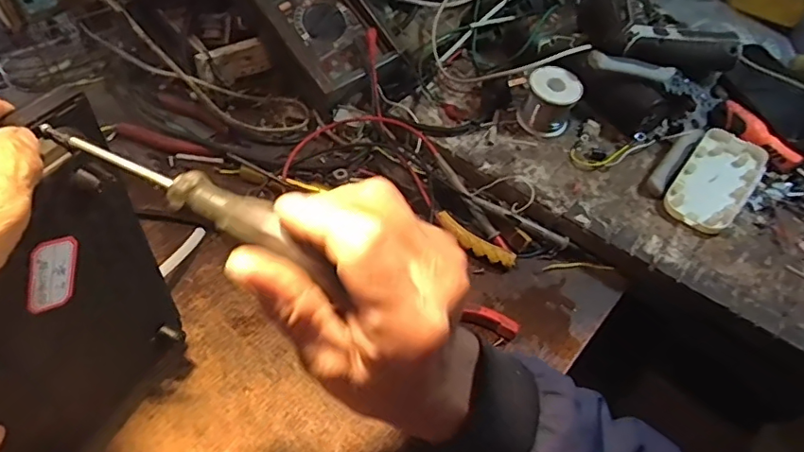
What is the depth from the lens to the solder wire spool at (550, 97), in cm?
56.5
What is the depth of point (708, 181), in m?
0.51
